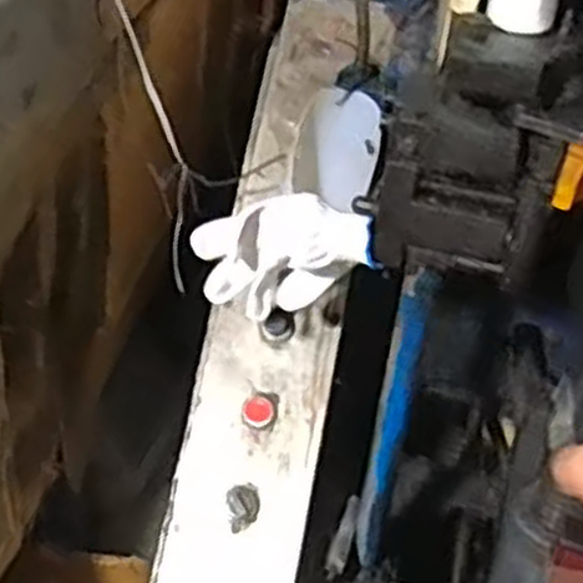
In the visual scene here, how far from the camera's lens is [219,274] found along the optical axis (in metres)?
0.822

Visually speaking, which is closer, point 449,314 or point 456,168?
point 456,168

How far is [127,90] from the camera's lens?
109.6 centimetres

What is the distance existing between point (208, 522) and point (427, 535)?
0.400 meters

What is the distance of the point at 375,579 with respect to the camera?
3.348 feet

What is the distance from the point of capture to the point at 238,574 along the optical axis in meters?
0.908

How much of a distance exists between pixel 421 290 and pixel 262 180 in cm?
23.9

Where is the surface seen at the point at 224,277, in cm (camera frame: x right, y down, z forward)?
(-5.7, -1.2, 82.4)

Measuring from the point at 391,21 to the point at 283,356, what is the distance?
1.224ft

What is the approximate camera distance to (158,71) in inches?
52.03

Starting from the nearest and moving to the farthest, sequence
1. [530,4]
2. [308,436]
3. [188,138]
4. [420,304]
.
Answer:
[530,4]
[420,304]
[308,436]
[188,138]

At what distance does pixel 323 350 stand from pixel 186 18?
0.634m

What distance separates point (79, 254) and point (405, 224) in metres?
0.395

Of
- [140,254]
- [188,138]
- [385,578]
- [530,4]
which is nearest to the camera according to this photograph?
[530,4]

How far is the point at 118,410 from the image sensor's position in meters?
1.458

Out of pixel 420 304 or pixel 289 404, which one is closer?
pixel 420 304

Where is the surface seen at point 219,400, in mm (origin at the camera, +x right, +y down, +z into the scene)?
(-70, 106, 945)

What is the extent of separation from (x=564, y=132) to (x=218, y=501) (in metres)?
0.463

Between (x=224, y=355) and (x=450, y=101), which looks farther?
(x=224, y=355)

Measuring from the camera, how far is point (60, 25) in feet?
2.810

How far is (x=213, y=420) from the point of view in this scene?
0.941m

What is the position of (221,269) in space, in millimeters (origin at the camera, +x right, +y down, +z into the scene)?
(-60, -18, 822)

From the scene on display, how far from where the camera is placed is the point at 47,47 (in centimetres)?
82.7
